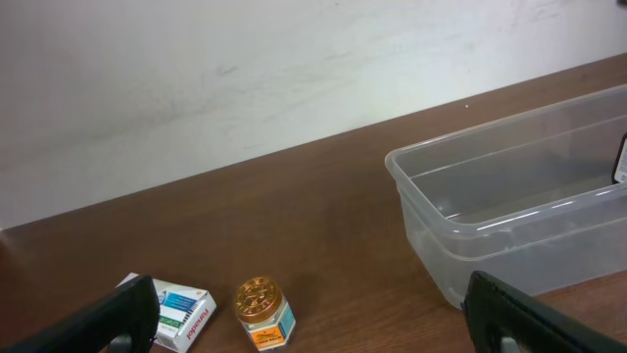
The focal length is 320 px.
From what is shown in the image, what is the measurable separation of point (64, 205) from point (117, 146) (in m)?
0.168

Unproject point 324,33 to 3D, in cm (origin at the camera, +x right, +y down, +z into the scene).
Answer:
(1.7, -24.9, 55.0)

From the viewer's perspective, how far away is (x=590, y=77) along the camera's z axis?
0.595 metres

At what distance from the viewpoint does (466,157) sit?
0.323m

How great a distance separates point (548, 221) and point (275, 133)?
1.577 feet

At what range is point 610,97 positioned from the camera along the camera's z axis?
31.2 cm

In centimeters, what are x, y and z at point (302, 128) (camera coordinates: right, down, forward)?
(-2.5, -9.4, 62.0)

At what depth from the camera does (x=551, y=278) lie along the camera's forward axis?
25.0 cm

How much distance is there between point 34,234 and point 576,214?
0.768 meters

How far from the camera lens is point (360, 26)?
555 mm

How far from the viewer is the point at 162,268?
404 millimetres

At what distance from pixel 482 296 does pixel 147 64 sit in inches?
23.13

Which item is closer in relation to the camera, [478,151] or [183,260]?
[478,151]

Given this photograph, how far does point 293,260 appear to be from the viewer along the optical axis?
1.194ft

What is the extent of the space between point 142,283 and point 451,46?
655mm

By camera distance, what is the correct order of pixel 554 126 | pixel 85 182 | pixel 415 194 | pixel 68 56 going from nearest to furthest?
pixel 415 194
pixel 554 126
pixel 68 56
pixel 85 182

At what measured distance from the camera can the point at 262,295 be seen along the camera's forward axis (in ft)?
0.847

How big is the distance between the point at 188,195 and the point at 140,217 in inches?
3.27

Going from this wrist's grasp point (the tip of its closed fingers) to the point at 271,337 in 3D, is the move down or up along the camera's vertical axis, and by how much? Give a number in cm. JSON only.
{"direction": "down", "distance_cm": 9.9}

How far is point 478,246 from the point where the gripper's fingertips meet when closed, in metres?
0.162

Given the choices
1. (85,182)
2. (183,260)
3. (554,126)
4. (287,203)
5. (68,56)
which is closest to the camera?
(554,126)

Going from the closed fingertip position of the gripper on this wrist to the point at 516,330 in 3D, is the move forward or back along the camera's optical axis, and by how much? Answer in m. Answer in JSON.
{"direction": "back", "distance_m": 0.023}

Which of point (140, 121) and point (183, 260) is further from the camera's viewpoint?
point (140, 121)

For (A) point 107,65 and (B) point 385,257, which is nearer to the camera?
(B) point 385,257

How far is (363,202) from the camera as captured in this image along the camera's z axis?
0.426m

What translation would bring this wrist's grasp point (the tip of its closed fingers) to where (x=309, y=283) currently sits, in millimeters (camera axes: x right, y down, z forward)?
(-5, 76, 234)

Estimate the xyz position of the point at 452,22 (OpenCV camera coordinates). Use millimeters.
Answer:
(251, -285, 578)
